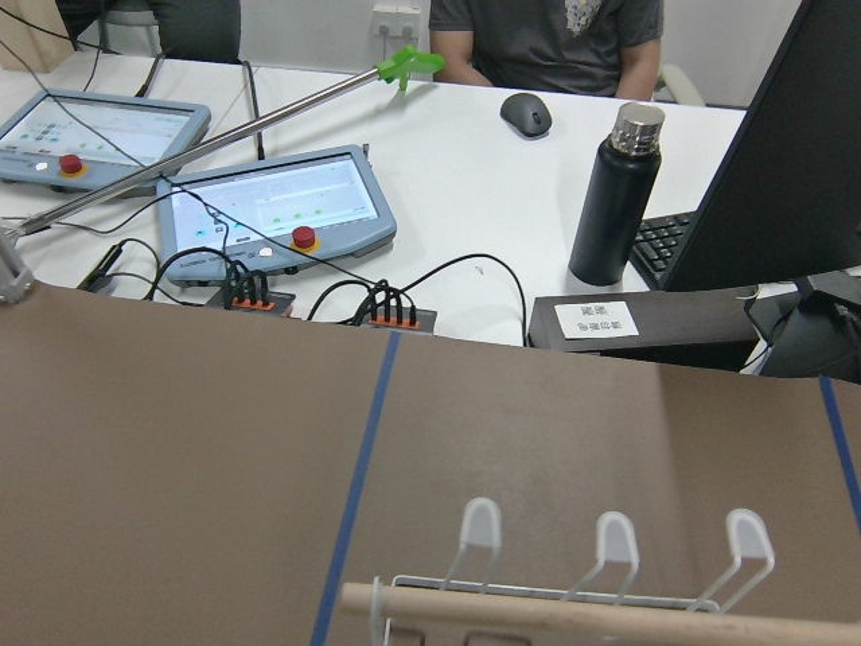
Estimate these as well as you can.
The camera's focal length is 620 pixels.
Query: For which would a laser rangefinder at the camera measure a longer light flight time: the bottle located at (626, 167) or the dowel?
Result: The bottle
Query: If the camera photo were rotated 180 degrees, which side of the bottle located at (626, 167) would the dowel appear on: right or left?
Result: Right
Query: To slide the bottle located at (626, 167) away from the centre of the photo, which side of it should you push on, right or left?
Result: Left
